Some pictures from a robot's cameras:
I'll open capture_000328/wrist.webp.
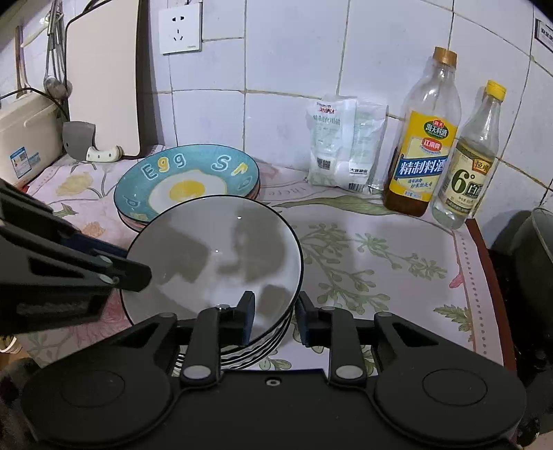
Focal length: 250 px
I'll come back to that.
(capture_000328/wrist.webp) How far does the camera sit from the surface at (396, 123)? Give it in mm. Approximately 334 millimetres
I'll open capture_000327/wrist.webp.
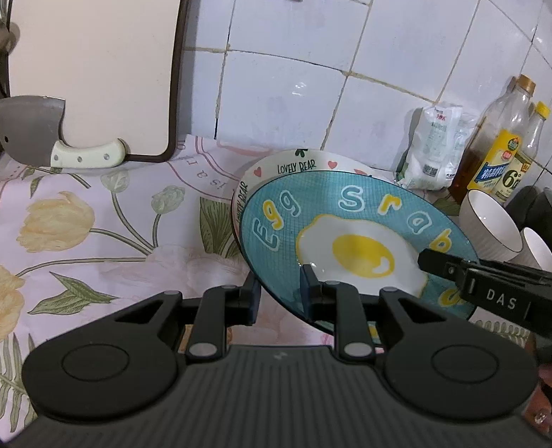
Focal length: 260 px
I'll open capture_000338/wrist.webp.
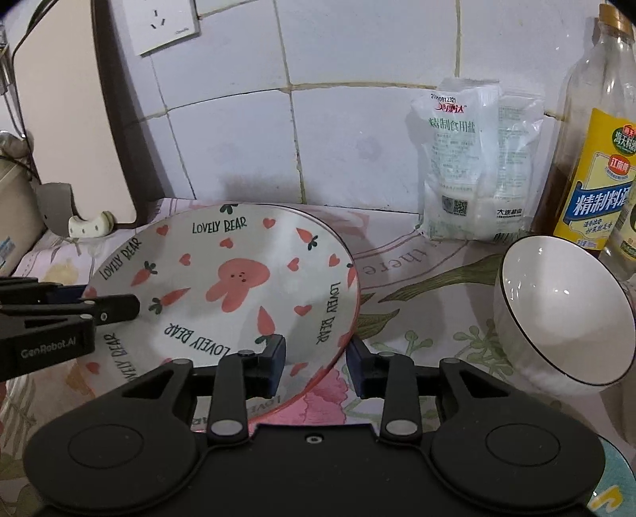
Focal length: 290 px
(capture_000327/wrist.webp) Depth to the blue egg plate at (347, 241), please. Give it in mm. Approximately 224 millimetres
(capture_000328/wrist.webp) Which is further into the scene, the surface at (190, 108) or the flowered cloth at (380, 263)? The surface at (190, 108)
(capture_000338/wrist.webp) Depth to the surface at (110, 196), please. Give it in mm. Approximately 309 millimetres
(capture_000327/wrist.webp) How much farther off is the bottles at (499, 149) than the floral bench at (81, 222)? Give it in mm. Approximately 84 millimetres
